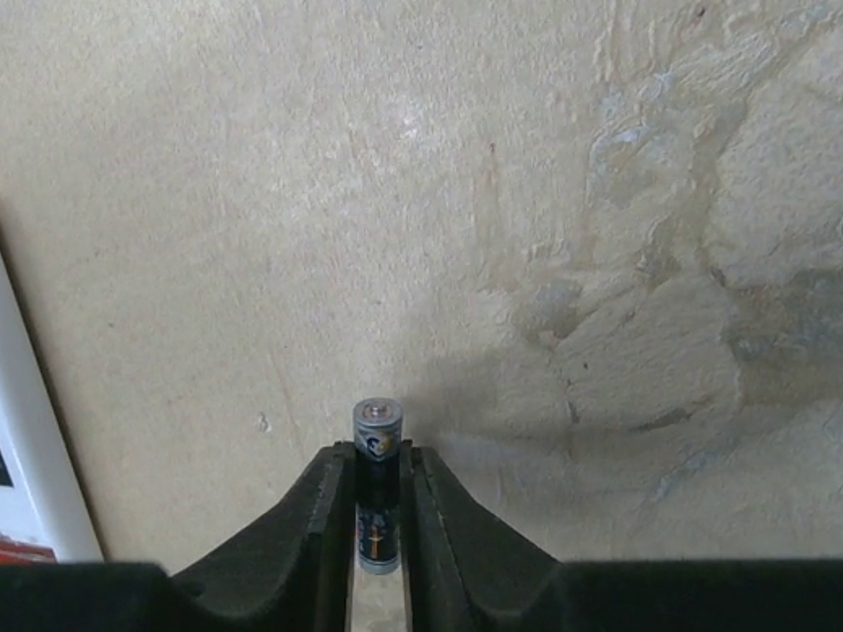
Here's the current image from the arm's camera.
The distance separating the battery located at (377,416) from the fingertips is 0.5 inches.
